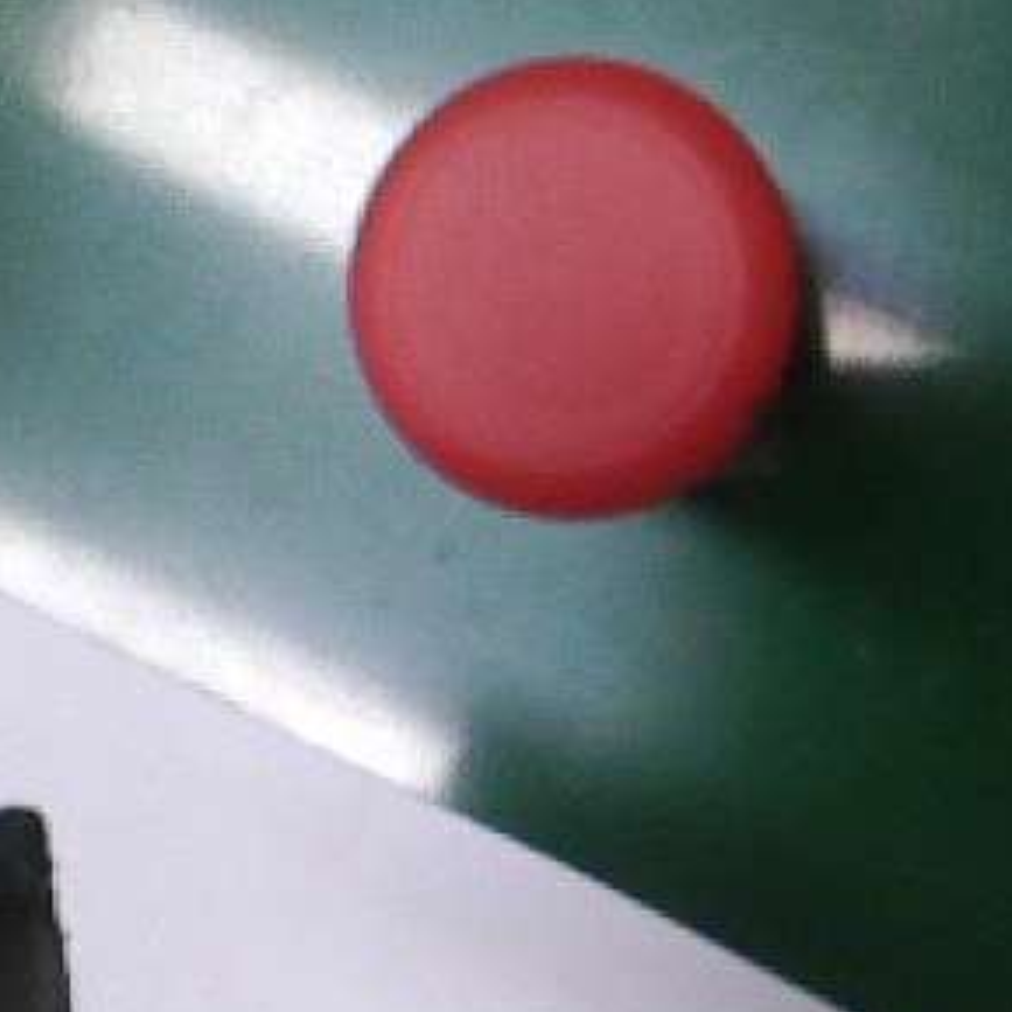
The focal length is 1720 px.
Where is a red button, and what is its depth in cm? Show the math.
Location: (572, 267)
Edge pixels: (513, 507), (639, 66)
Apparent span = √((639 - 513)² + (507 - 66)²) = 459 px
True span ≈ 3.2 cm
Distance = focal length × true span / apparent span = 1720 × 3.2 / 459 = 12.0 cm
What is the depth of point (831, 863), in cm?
21.5
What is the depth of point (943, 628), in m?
0.212
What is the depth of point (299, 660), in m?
0.225
